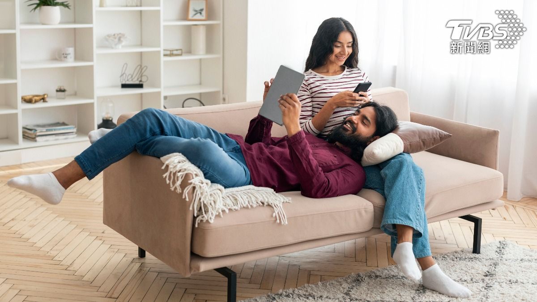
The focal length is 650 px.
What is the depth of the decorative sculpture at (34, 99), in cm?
479.3
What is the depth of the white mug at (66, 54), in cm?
488.7
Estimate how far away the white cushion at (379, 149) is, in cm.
292.2
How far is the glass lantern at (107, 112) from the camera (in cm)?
521.9
